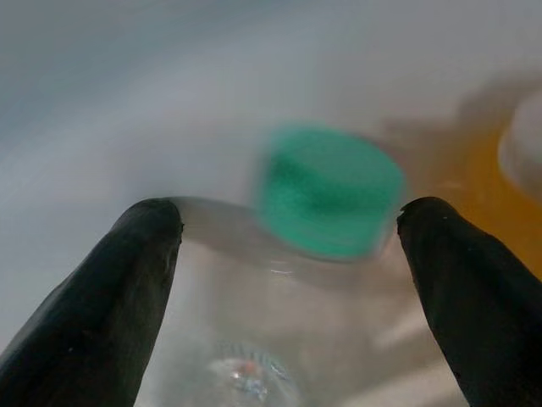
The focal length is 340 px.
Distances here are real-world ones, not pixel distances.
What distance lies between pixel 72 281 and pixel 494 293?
0.079 metres

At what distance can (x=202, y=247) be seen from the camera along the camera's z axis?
101 millimetres

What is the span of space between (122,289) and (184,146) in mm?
43

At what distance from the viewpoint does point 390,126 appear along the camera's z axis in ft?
0.289

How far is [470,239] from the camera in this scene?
0.073 metres

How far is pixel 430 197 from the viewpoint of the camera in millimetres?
92

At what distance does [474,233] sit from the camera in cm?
7.4

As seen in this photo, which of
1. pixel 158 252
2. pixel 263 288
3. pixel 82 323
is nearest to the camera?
pixel 82 323

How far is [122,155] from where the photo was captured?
0.302 feet

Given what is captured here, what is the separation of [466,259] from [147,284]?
0.066m

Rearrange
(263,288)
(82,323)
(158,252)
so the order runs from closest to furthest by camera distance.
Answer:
(82,323), (158,252), (263,288)

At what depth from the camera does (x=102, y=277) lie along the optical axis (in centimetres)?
6.3

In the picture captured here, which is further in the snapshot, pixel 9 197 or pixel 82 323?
pixel 9 197

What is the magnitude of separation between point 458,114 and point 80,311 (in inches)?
3.77

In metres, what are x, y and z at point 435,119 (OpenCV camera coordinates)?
(0.043, -0.020, 0.088)

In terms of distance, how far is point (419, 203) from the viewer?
0.300ft

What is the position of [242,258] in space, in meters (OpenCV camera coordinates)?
(-0.008, 0.018, 0.104)

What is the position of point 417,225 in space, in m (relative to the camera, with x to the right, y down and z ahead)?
(0.039, 0.007, 0.089)

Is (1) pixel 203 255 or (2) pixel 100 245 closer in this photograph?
(2) pixel 100 245

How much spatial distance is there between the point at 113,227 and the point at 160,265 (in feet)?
0.053

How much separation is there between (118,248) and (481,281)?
7.2 cm

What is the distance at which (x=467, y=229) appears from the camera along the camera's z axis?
0.076 metres
